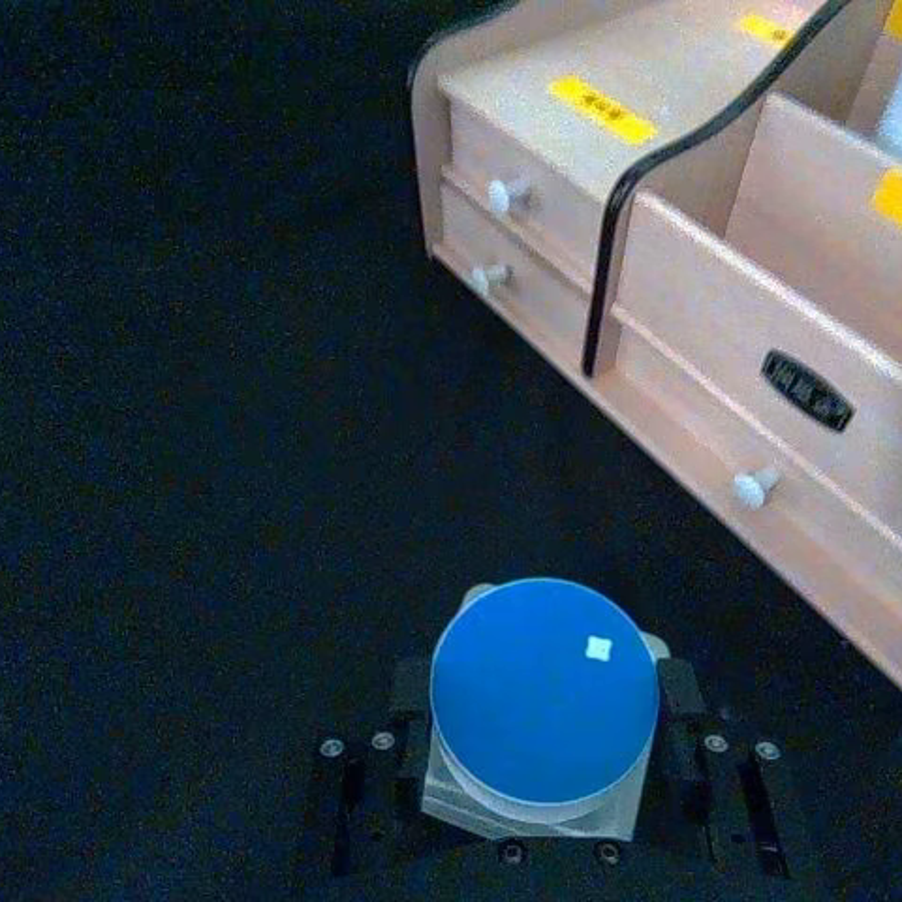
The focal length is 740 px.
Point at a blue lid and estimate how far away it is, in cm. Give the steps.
Position in the image: (542, 668)
Edges: (544, 579), (544, 803)
Size in pixels = 803 - 579 = 224 px
True size ≈ 4.6 cm
Depth = focal length × true size / size in pixels = 740 × 4.6 / 224 = 15.2 cm
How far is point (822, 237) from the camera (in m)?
0.249
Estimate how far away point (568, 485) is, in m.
0.273
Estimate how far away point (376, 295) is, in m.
0.333
